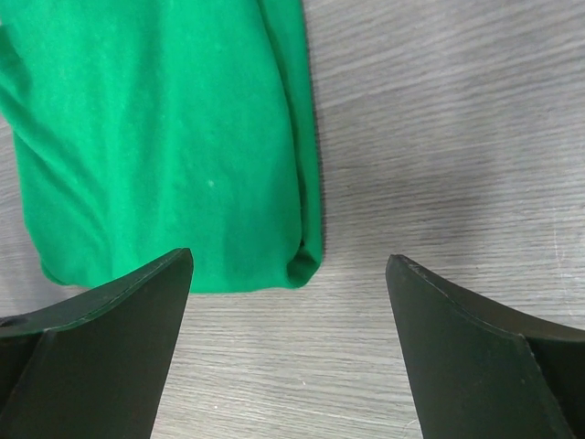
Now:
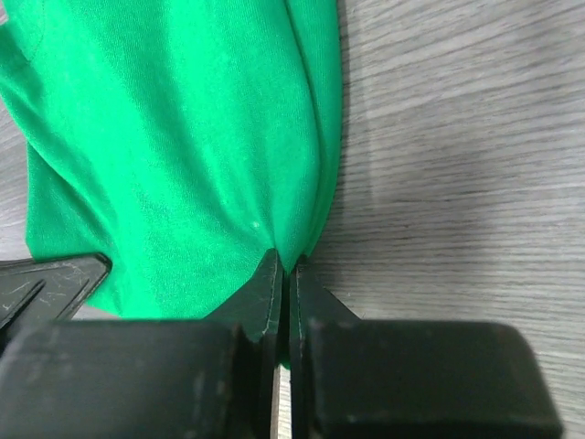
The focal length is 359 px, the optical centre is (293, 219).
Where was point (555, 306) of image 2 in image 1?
[445, 233]
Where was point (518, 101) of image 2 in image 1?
[416, 96]
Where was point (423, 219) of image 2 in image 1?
[359, 180]
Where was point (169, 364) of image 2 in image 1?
on the gripper
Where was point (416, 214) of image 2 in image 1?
[354, 177]
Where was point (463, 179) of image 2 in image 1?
[385, 149]
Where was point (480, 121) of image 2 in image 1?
[394, 109]
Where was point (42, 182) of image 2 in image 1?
[28, 168]
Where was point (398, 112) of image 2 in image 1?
[341, 104]
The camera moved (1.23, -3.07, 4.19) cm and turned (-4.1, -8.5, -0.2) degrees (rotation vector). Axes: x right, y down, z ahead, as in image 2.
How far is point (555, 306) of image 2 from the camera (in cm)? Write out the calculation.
Same point in image 1: (445, 233)
Lens distortion: small
Corrected for the turn = (445, 233) rotated by (4.1, 8.5, 0.2) degrees = (512, 208)
Parallax in y = 208 - 306 = -98 px
Pixels from centre = 208 - 219 = -11 px
Depth = (focal length × move down - pixels from centre × move ahead) / parallax = (359 × (-3.07) - (-11) × 4.19) / (-98) = (-1102.13 - (-46.09)) / (-98) = -1056.04 / (-98) = 10.8 cm
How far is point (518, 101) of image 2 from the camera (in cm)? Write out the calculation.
Same point in image 1: (416, 96)
Lens distortion: small
Corrected for the turn = (416, 96) rotated by (4.1, 8.5, 0.2) degrees = (484, 58)
Parallax in y = 58 - 101 = -43 px
Pixels from centre = 58 - 219 = -161 px
Depth = (focal length × move down - pixels from centre × move ahead) / parallax = (359 × (-3.07) - (-161) × 4.19) / (-43) = (-1102.13 - (-674.59)) / (-43) = -427.54 / (-43) = 9.9 cm
